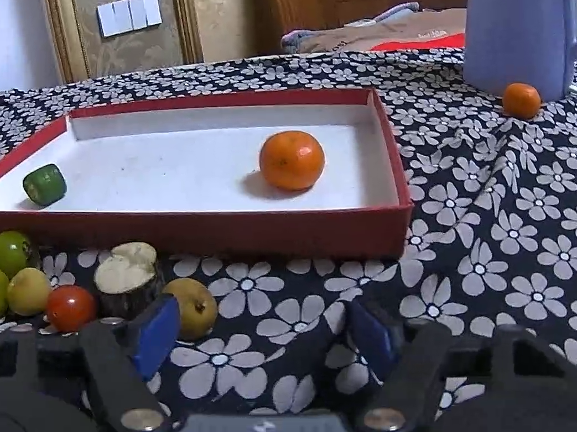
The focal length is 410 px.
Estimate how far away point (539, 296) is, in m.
0.17
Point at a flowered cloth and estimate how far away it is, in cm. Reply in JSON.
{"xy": [551, 249], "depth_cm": 19.9}
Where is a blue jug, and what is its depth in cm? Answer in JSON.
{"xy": [523, 6], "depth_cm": 36.9}
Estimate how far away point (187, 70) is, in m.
0.65
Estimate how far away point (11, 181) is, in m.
0.32
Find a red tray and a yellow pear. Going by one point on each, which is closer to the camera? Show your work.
Red tray: at (186, 232), depth: about 21.6 cm
Yellow pear: at (192, 302), depth: about 17.9 cm
Depths: 17.9 < 21.6
Closer to the camera: yellow pear
